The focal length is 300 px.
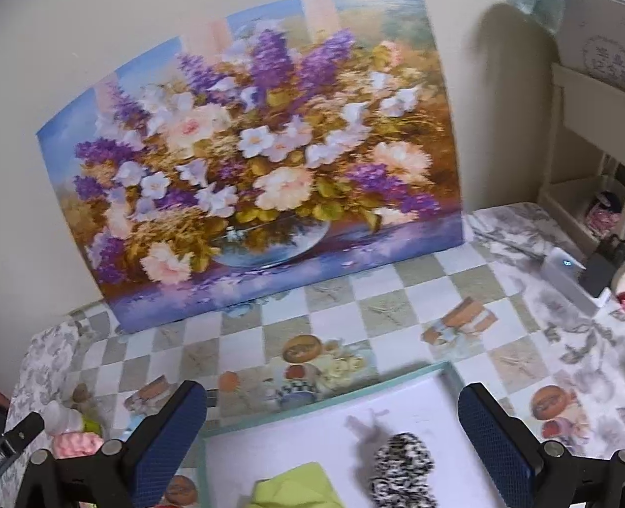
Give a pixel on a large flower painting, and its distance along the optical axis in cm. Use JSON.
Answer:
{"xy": [256, 169], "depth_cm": 37.1}

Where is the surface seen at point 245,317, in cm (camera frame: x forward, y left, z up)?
(42.5, 9.8, -9.1)

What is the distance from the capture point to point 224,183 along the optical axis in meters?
0.375

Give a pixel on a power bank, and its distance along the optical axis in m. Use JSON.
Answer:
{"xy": [566, 268], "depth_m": 0.316}

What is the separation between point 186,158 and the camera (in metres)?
0.357

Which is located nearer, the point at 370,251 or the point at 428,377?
the point at 428,377

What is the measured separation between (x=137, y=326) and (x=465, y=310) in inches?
20.32

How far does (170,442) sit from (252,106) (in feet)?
1.180

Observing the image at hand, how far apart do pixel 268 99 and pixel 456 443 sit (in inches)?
17.23

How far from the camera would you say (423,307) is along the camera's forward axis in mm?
363

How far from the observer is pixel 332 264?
1.407 feet

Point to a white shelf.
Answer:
(613, 150)

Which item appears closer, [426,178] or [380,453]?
[380,453]

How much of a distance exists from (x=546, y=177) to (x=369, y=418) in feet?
1.839

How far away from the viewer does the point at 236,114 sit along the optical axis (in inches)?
13.42

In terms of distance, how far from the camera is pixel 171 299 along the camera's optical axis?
1.432 ft

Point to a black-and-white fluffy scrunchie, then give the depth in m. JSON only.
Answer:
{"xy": [403, 477], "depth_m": 0.200}

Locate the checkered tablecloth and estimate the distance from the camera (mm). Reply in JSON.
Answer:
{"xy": [374, 302], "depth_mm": 390}

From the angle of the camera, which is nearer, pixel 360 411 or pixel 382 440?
pixel 382 440

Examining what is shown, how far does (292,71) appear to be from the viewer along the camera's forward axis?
323 mm

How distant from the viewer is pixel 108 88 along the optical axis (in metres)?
0.301

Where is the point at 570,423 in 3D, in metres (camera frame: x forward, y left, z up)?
(0.199, -0.282, -0.174)
